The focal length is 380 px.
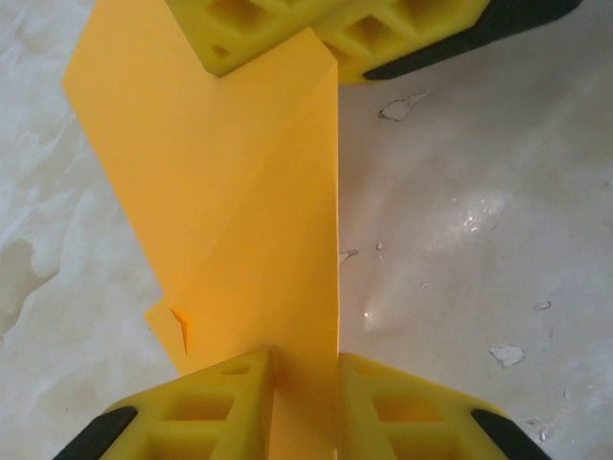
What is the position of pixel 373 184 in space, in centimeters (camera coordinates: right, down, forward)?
(2.3, -1.5, 11.8)

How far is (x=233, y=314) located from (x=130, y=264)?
0.056 meters

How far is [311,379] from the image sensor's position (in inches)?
3.54

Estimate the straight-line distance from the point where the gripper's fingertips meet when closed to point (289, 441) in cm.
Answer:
1.9

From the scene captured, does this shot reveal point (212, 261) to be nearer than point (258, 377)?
No

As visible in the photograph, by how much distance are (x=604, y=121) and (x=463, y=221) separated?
0.047m

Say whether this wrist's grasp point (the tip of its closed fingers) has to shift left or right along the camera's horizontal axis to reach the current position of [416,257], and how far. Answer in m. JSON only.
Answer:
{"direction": "right", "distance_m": 0.034}

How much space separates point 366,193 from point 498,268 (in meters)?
0.044

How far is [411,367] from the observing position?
4.24 inches

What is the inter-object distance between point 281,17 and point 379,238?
0.070 meters

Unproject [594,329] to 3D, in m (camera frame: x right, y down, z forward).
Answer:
(0.077, 0.025, 0.098)

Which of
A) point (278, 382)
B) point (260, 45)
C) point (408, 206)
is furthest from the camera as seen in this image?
point (408, 206)

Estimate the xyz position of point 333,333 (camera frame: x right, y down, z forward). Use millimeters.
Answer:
(8, 23, 86)

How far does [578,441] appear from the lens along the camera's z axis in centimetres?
9.5

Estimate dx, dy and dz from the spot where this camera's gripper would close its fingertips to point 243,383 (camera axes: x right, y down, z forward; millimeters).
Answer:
(-12, -5, -21)

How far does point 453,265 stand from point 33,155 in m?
0.166

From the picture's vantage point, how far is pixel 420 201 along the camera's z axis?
0.113 metres

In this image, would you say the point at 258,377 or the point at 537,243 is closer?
the point at 258,377

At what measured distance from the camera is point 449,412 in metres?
0.063

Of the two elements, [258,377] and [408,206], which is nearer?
[258,377]

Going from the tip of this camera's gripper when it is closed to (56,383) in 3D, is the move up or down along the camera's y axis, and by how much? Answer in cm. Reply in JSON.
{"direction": "down", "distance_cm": 2.0}

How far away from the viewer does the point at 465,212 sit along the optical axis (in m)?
0.110

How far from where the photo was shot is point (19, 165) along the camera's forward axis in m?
0.154

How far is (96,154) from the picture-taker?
142 millimetres

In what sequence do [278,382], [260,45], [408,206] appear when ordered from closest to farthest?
[260,45]
[278,382]
[408,206]

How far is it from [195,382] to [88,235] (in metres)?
0.095

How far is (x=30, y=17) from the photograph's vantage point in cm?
16.5
